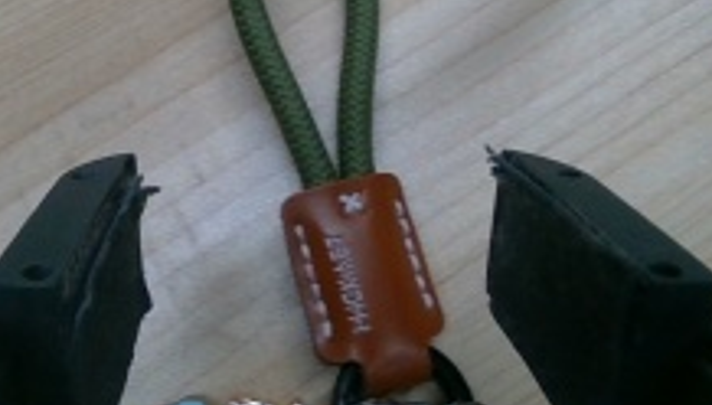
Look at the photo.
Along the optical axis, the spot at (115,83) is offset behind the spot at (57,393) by eighty millimetres.
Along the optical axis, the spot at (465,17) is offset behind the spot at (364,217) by twenty-two millimetres.
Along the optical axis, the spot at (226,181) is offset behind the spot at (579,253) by sixty-two millimetres.
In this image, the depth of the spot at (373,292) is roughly one hundred thirty-three millimetres.
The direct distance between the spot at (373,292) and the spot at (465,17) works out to sixty-five millimetres.
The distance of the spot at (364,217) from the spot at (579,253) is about fifty-six millimetres.
